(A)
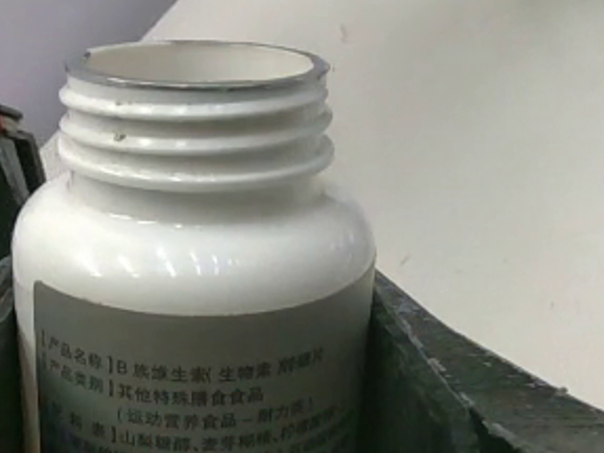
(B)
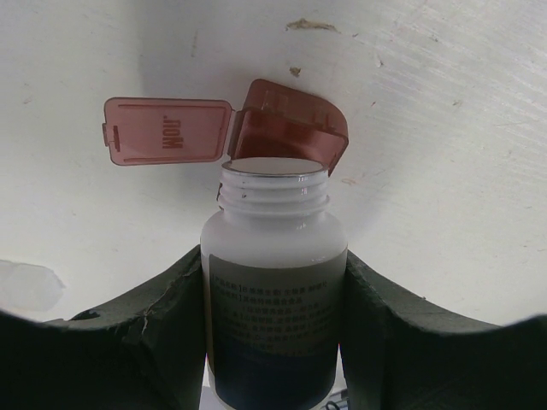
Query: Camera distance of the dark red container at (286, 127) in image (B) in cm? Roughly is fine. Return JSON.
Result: {"value_cm": 12}
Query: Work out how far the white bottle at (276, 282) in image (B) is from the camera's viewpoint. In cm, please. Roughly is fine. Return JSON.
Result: {"value_cm": 10}
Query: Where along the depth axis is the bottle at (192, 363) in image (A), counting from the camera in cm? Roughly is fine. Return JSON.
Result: {"value_cm": 10}
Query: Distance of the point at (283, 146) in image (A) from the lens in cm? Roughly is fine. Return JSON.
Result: {"value_cm": 10}
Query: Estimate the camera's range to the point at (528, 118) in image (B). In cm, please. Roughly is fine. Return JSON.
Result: {"value_cm": 12}
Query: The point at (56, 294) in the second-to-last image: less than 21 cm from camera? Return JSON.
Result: {"value": true}
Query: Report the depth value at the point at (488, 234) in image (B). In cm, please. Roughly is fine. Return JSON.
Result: {"value_cm": 18}
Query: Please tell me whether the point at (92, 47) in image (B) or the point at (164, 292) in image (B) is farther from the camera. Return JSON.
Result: {"value": "point at (92, 47) in image (B)"}
